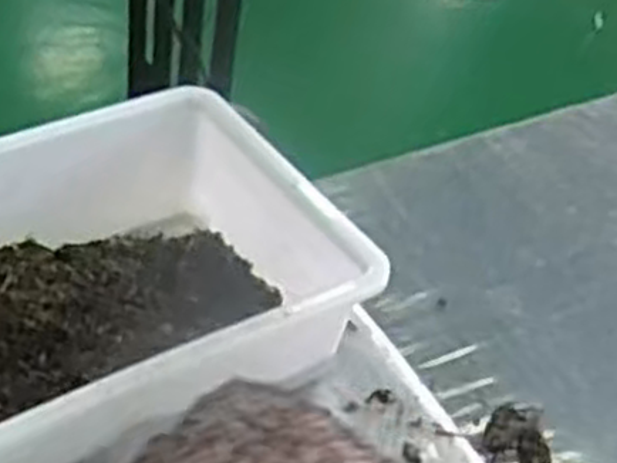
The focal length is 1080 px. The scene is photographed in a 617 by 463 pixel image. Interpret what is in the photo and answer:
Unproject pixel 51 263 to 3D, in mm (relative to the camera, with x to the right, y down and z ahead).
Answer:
(-195, 24, 816)

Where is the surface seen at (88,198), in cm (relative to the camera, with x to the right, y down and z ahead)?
(-17.8, -2.7, 86.9)

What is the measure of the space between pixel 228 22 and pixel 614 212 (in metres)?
0.58

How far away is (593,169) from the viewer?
113.1cm

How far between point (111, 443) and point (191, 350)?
0.09 m

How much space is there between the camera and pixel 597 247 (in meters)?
1.05

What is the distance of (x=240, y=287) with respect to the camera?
839 millimetres

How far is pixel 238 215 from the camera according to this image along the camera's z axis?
2.870ft

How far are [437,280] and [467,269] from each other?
0.106ft

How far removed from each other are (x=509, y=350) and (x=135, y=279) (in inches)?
13.24

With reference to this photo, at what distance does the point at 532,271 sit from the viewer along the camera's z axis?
101.8cm

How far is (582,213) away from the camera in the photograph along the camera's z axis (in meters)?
1.08

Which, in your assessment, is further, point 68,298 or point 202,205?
point 202,205

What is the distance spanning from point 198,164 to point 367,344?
21.2cm

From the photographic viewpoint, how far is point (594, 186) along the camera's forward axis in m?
1.12

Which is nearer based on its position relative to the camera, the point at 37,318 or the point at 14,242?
the point at 37,318

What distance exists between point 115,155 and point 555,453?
0.42 metres

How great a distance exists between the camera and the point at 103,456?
2.265 feet

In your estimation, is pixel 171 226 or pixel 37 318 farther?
pixel 171 226

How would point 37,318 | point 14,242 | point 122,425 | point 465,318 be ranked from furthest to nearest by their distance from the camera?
point 465,318 > point 14,242 > point 37,318 > point 122,425

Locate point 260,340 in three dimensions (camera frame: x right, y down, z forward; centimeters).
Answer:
(-3.0, 6.9, 67.8)

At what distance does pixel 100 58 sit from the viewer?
2543 millimetres

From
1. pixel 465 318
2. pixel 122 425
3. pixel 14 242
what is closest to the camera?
pixel 122 425
